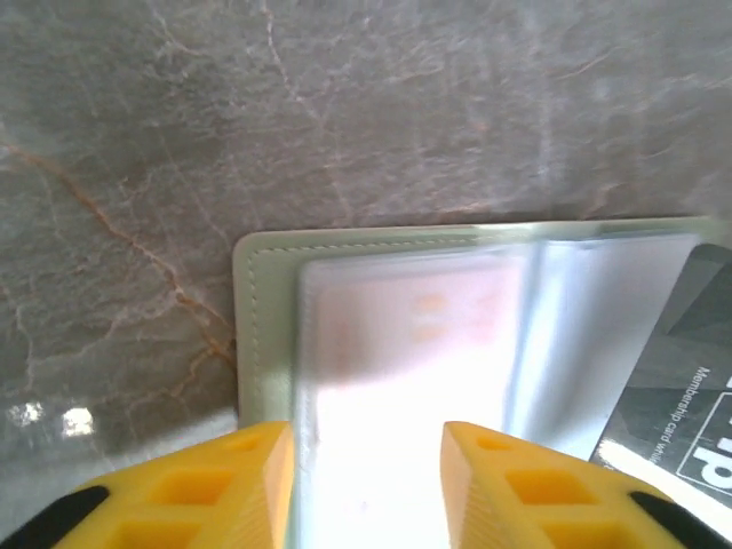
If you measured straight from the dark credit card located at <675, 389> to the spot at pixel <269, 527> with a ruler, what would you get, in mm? 131 millimeters.
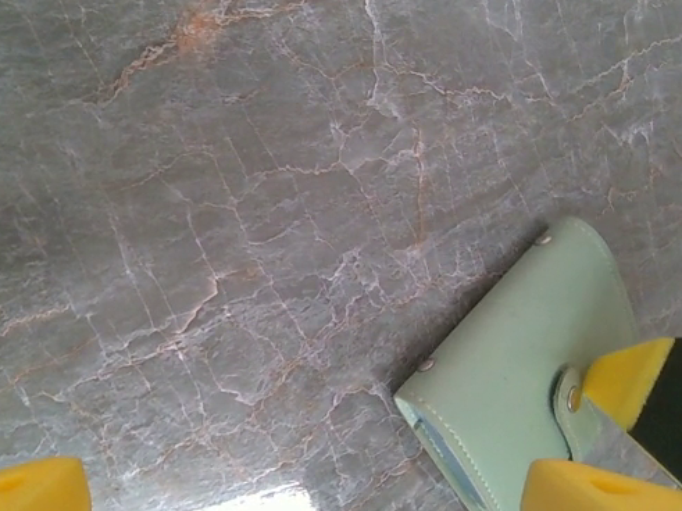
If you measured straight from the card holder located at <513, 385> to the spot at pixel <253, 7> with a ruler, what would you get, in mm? 152 millimeters.
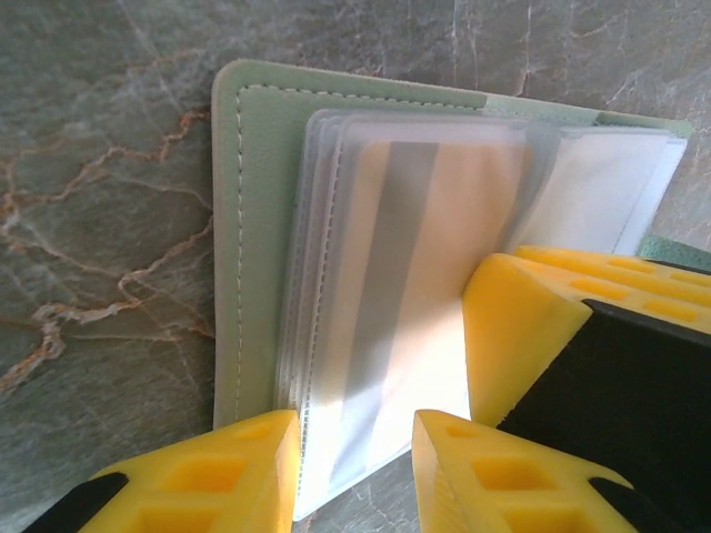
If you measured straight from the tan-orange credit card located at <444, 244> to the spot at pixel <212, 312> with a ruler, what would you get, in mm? 51 millimeters.
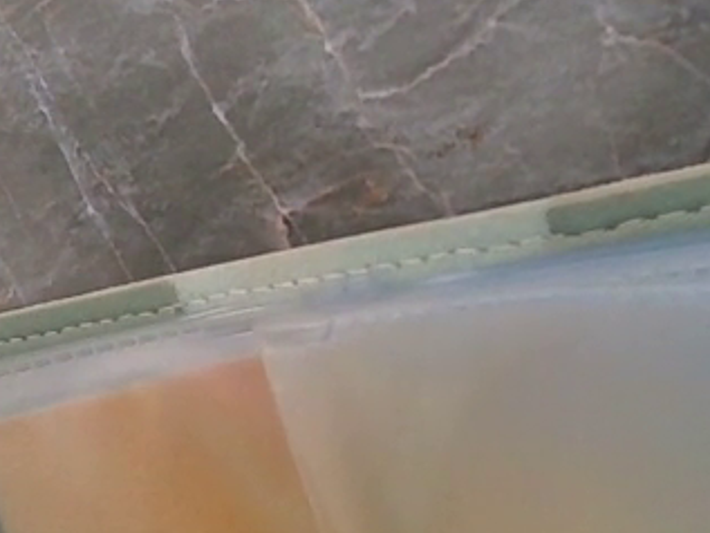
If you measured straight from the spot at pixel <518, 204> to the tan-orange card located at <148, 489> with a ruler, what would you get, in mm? 51 millimeters.
